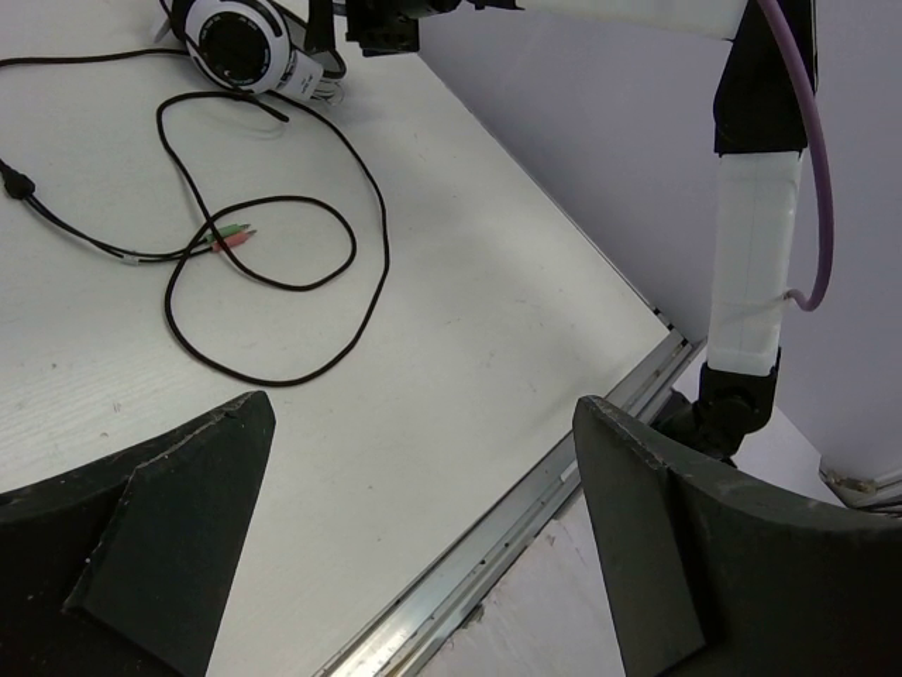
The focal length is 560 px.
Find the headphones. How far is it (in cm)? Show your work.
Pixel: (243, 43)
Edges: (154, 30), (341, 59)
Size in pixels = √((341 − 154)² + (59 − 30)²) = 189 px
Actual size ≈ 19.2 cm
Distance from the camera = focal length × actual size ÷ size in pixels = 560 × 19.2 ÷ 189 = 56.9 cm
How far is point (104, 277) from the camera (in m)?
0.39
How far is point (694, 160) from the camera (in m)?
0.74
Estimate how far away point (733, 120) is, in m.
0.40
